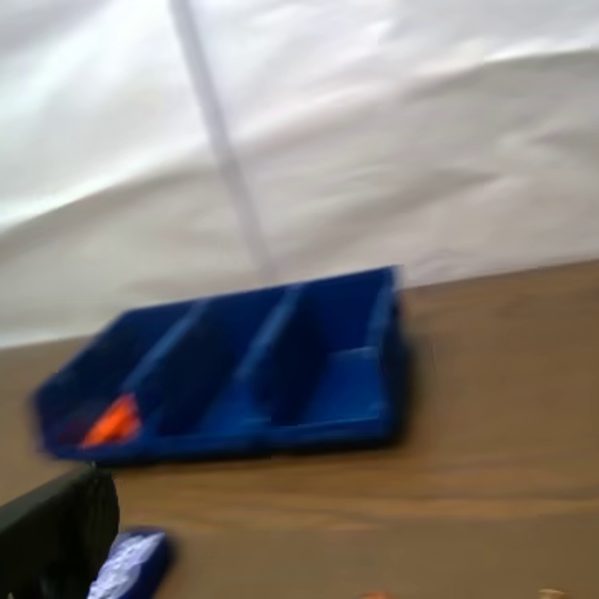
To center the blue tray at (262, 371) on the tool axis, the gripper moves 8.9 cm left and 16.3 cm down.
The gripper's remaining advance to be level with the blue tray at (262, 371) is 26.0 cm.
